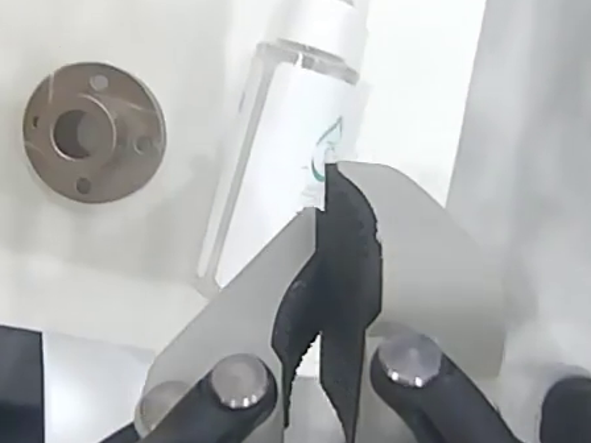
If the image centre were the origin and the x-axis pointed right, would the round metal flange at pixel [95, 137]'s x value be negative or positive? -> negative
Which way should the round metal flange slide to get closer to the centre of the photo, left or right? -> right
